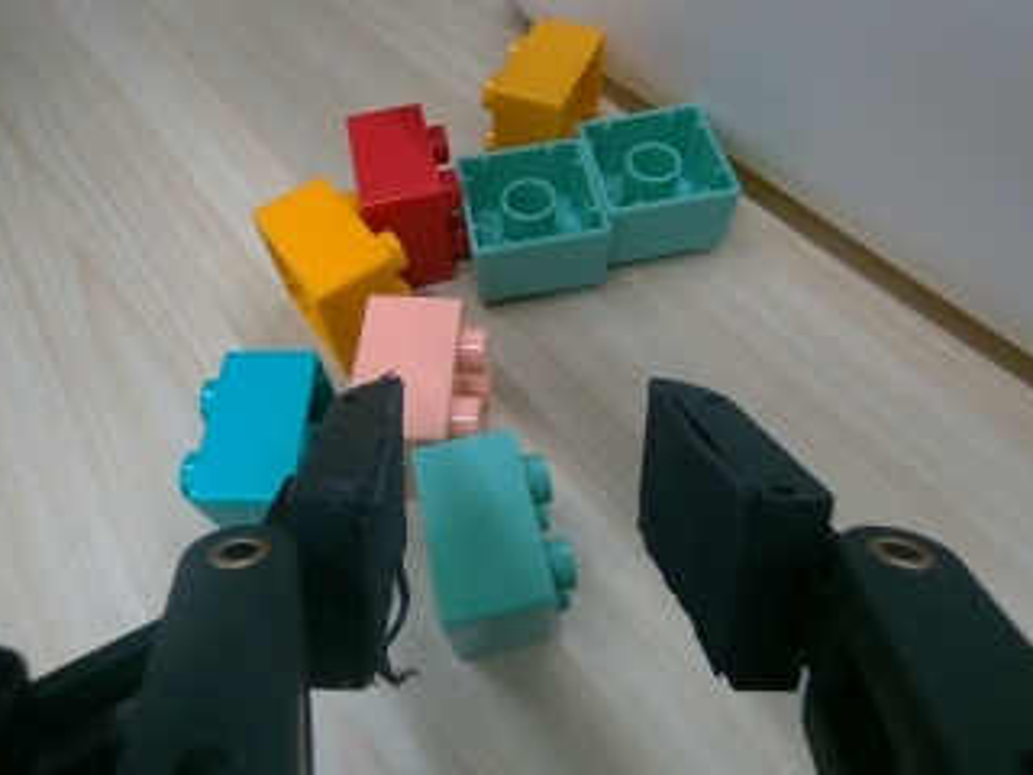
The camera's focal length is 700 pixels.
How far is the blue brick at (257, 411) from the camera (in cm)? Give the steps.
True size ≈ 3.4 cm
Edges: (206, 515), (288, 350)
Size in pixels = √((288 − 206)² + (515 − 350)²) = 184 px
Distance from the camera = focal length × true size ÷ size in pixels = 700 × 3.4 ÷ 184 = 12.9 cm
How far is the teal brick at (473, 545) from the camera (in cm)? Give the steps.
True size ≈ 2.0 cm
Edges: (427, 557), (546, 527)
Size in pixels = √((546 − 427)² + (557 − 527)²) = 123 px
Distance from the camera = focal length × true size ÷ size in pixels = 700 × 2.0 ÷ 123 = 11.4 cm
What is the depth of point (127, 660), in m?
0.063
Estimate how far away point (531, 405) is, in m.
0.162
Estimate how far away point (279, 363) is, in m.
0.136
